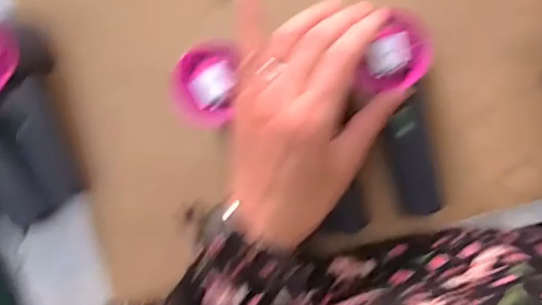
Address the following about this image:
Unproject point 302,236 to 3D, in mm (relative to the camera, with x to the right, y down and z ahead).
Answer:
(22, 53, 337)

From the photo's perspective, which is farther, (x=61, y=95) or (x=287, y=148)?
(x=61, y=95)

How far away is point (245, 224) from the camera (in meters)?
0.334

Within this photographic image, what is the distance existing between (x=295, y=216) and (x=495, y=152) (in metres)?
0.169

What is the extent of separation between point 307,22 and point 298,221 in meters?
0.128

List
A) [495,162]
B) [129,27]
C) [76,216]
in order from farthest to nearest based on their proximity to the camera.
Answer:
1. [76,216]
2. [129,27]
3. [495,162]

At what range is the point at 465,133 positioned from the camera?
1.277 ft

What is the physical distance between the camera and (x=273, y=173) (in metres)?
0.321

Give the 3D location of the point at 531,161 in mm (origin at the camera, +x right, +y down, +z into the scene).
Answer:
(204, 8, 379)

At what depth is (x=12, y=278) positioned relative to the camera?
20.20 inches

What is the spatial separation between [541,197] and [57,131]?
1.326 feet

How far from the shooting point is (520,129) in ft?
1.210

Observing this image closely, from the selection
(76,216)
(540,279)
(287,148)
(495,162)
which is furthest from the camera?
(76,216)

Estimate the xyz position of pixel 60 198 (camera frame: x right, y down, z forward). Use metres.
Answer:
(-0.177, 0.039, 0.489)

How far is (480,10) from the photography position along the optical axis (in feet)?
1.262

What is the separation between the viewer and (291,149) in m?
0.313

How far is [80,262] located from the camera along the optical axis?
0.511 metres

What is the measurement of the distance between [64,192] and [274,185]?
0.795 feet

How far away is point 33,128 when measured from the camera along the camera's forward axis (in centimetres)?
45.7

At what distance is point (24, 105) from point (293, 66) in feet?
0.790

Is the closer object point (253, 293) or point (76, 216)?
point (253, 293)

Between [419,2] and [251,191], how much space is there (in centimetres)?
20.9
